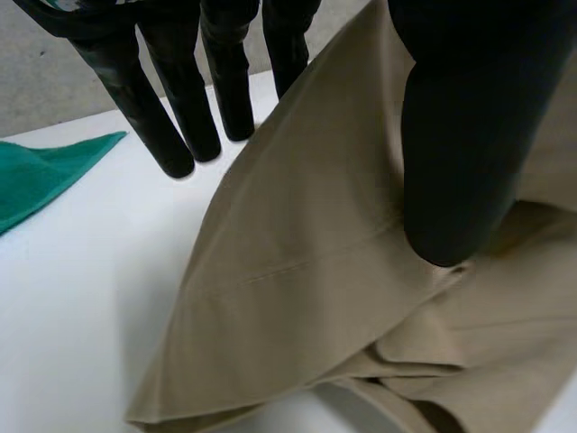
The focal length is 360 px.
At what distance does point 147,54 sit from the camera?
22.53 inches

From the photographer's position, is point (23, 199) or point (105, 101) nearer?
point (23, 199)

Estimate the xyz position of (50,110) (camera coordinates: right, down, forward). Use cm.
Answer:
(-37.2, -16.9, 54.4)

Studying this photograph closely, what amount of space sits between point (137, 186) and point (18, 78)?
352 mm

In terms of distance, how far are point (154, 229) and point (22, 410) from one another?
13.9 cm

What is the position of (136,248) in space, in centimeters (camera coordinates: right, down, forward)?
(-11.2, 2.1, 25.9)

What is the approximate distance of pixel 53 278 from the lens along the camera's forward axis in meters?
0.24

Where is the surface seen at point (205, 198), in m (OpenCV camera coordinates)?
(-0.074, -0.018, 0.311)

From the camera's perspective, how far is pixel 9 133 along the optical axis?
0.53 m

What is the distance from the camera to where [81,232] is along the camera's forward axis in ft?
0.91

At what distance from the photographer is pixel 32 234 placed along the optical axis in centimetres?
27.5

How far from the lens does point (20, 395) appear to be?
0.17 m

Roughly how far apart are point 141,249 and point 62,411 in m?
0.12

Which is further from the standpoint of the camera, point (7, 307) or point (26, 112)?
point (26, 112)

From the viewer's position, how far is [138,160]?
0.37m

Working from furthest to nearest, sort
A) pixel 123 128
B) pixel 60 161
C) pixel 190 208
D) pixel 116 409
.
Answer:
1. pixel 123 128
2. pixel 60 161
3. pixel 190 208
4. pixel 116 409

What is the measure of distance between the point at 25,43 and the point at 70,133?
139 millimetres

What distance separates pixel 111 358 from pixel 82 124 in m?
0.47

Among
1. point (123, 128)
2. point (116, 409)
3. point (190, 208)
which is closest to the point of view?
point (116, 409)

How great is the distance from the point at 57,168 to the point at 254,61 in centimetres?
42.6

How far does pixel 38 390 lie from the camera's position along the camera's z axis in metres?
0.18

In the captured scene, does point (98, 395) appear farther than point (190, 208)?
No

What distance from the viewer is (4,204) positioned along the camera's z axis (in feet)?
1.00
